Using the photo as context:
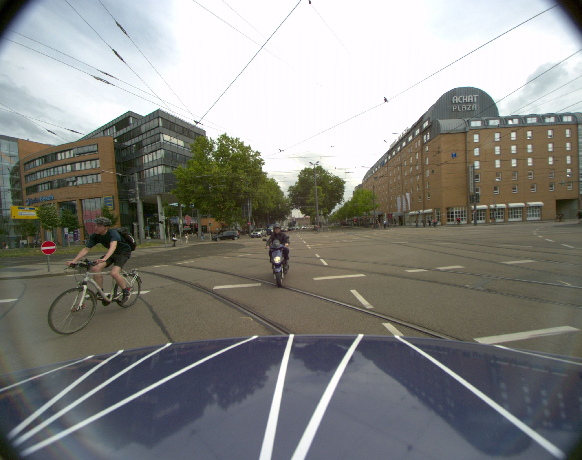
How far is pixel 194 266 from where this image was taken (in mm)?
9874

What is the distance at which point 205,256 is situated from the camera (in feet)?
45.4

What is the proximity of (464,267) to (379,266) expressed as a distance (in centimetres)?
279

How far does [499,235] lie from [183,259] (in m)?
25.3

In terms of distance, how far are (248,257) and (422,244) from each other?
39.5 feet

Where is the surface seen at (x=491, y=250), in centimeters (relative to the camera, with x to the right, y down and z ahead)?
(1021, 94, 1048)

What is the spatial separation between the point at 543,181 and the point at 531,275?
2383 inches

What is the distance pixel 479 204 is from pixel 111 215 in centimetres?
7243

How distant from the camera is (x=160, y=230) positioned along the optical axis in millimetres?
52846

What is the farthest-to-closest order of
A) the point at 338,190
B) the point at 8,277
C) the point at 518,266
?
1. the point at 338,190
2. the point at 8,277
3. the point at 518,266

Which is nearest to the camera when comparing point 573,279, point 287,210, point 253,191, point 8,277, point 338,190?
point 573,279

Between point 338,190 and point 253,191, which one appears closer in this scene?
point 253,191

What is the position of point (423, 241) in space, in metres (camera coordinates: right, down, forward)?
(10.51, 0.74, 16.34)

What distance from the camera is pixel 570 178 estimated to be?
4338 cm

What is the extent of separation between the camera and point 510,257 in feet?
28.5

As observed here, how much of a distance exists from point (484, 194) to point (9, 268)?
2632 inches

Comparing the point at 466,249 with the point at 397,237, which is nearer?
the point at 466,249

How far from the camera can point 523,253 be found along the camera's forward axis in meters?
9.42

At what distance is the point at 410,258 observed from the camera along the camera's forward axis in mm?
9593

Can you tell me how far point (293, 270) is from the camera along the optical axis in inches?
324

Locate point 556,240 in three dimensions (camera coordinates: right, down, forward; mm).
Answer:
(16562, 507, 12807)

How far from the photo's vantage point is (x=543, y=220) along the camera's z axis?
1713 inches
